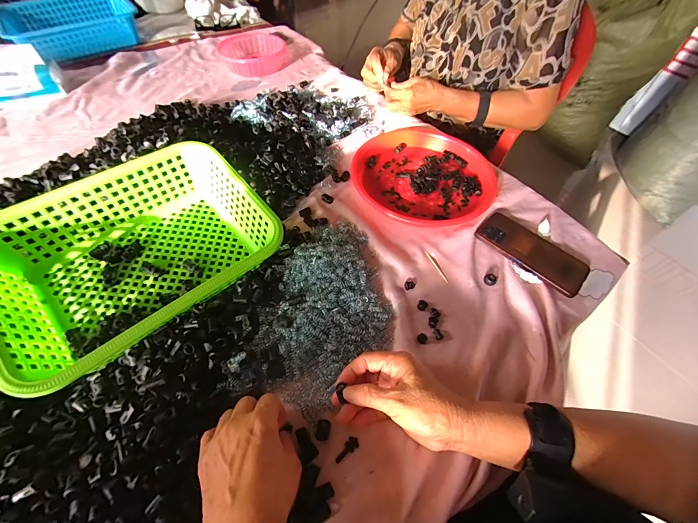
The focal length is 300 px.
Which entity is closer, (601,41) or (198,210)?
(198,210)

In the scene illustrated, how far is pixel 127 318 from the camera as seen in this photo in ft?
1.217

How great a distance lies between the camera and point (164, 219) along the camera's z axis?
453 millimetres

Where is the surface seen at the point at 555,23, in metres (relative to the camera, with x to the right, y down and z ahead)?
(0.378, -0.437, 0.558)

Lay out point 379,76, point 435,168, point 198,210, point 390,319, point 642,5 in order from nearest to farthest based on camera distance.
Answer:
point 390,319
point 198,210
point 435,168
point 379,76
point 642,5

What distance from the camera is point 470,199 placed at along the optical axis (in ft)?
1.797

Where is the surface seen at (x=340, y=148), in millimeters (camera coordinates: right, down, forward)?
(-17, -233, 626)

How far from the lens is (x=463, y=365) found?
38.1 centimetres

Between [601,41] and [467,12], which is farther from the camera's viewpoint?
[601,41]

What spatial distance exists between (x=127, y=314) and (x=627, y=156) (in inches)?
74.99

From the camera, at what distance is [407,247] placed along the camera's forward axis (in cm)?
48.4

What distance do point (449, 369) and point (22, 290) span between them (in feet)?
1.695

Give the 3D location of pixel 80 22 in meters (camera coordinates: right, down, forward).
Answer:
(-0.712, -0.632, 0.807)

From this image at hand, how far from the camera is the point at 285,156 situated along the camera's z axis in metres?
0.538

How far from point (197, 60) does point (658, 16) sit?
1.577 metres

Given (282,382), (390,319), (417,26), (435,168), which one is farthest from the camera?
(417,26)

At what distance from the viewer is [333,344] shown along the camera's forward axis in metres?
0.374

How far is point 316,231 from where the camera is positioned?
0.488 meters

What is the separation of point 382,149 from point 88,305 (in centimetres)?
53.2

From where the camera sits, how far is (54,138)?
0.621m

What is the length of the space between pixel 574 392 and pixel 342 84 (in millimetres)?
1061

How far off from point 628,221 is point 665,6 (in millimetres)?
786

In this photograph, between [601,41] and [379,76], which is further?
[601,41]
